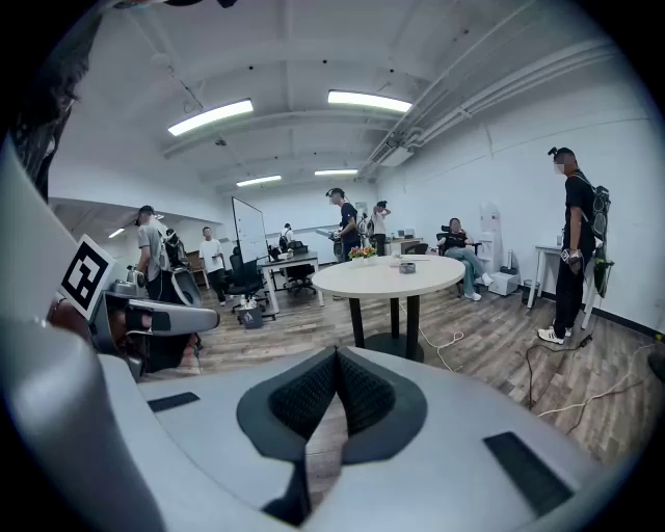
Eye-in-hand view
Prompt: Who's farther from the camera here, pixel (330, 147) or pixel (472, 313)?
Options: pixel (472, 313) | pixel (330, 147)
Response: pixel (330, 147)

Prompt: Which is the more distant of pixel (423, 186) and pixel (442, 319)?
Options: pixel (442, 319) | pixel (423, 186)
Response: pixel (423, 186)

Prompt: Compute the depth of pixel (242, 267) in camera coordinates.
Options: 1.0 metres | 2.0 metres
Response: 2.0 metres

Prompt: What's the distance to pixel (247, 148) from the camera position?
Options: 3.0 metres | 4.9 metres
Response: 3.0 metres

Prompt: distance camera pixel (293, 331)
Options: 0.4 metres | 0.9 metres | 1.8 metres
Response: 1.8 metres

Prompt: What's the as-the-crow-flies distance from pixel (442, 319) to pixel (242, 267)?
Options: 5.4 metres | 3.7 metres | 2.6 metres | 7.7 metres
Response: 2.6 metres

Prompt: What distance is there between pixel (293, 331) and pixel (472, 313)?
Options: 3.1 metres | 2.2 metres | 4.3 metres
Response: 2.2 metres

Prompt: Length of the straight line joining pixel (247, 148) and pixel (330, 147)?
Options: 3.5 metres | 2.2 metres
Response: 2.2 metres

